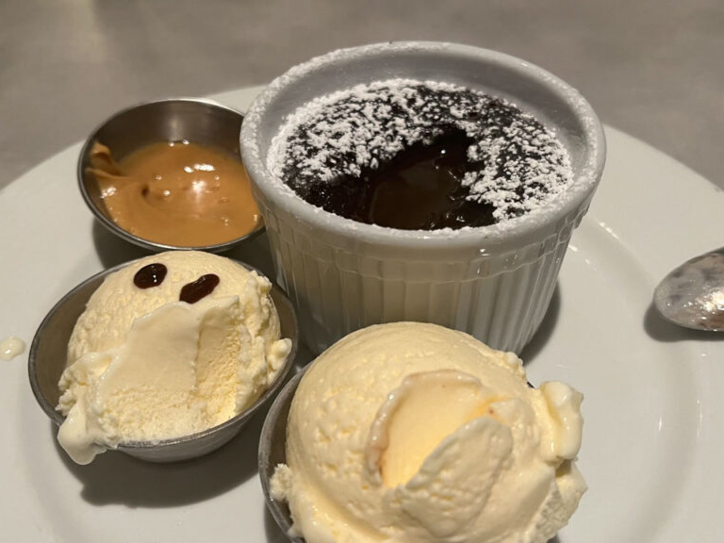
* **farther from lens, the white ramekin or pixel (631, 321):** Pixel (631, 321)
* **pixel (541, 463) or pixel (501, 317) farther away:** Pixel (501, 317)
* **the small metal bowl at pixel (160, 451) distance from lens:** 9.2 inches
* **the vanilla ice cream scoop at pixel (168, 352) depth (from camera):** 9.1 inches
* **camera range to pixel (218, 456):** 10.1 inches
